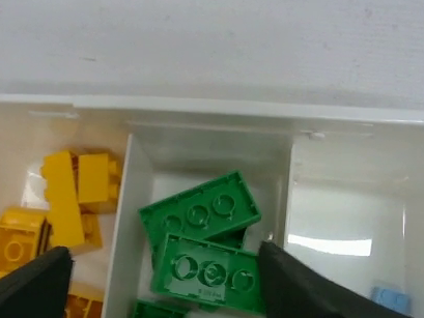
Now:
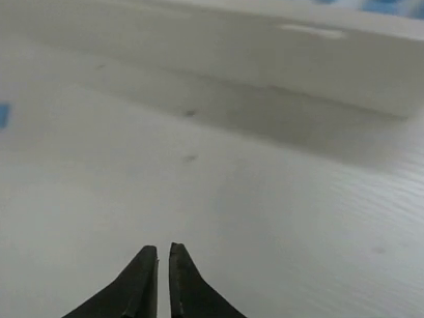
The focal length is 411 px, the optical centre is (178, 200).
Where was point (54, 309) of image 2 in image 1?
out of view
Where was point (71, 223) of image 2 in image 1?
out of view
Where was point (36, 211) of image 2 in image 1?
out of view
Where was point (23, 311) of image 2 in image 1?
out of view
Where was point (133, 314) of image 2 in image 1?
on the gripper
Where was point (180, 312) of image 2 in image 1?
on the gripper
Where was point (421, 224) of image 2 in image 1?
out of view
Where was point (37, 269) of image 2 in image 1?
out of view
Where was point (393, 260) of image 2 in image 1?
out of view
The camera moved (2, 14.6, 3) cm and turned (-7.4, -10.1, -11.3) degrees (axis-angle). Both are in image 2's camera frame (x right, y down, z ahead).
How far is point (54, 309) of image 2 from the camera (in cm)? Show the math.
Same point in image 1: out of view, so can't triangulate
Estimated depth ≈ 24.8 cm
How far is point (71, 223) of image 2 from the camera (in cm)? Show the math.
Same point in image 1: out of view, so can't triangulate
Estimated depth ≈ 25.1 cm
